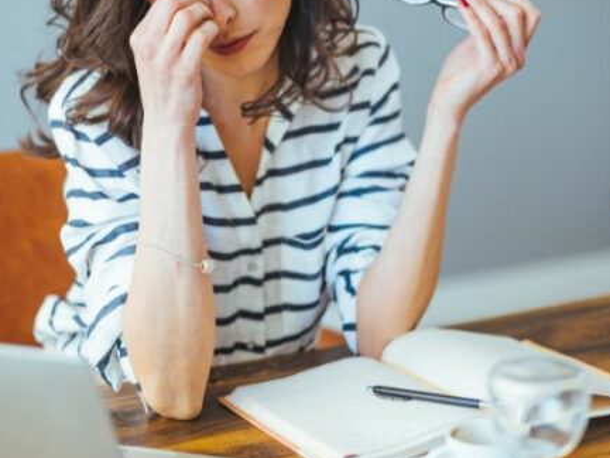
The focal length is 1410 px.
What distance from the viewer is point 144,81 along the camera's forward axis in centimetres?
157

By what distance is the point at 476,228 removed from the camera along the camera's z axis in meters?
3.82

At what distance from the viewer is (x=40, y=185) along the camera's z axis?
210 centimetres

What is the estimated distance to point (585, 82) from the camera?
3908 mm

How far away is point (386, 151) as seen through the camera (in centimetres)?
190

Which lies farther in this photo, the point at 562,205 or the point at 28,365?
the point at 562,205

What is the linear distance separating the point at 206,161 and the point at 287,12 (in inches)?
8.4

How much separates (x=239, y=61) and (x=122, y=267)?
302 millimetres

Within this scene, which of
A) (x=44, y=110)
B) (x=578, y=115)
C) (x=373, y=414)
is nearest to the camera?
(x=373, y=414)

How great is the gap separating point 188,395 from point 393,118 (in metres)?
0.62

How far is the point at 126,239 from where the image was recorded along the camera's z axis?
1.65 m

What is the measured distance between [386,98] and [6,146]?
1.53 m

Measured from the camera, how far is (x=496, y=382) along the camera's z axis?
1115 millimetres

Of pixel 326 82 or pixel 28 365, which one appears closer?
pixel 28 365

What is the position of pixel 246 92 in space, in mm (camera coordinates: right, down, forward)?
(-76, -177, 1837)

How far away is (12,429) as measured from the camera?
1.12 m

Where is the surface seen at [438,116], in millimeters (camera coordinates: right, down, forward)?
(165, -139, 1741)

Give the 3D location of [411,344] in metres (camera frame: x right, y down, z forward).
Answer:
(0.12, 0.13, 1.58)

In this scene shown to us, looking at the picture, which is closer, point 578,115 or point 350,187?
point 350,187

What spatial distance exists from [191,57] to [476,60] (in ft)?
1.24

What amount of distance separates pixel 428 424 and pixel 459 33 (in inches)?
94.5

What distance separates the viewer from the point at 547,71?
12.5 feet

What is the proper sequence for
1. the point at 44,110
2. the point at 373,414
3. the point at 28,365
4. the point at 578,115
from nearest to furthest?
the point at 28,365, the point at 373,414, the point at 44,110, the point at 578,115
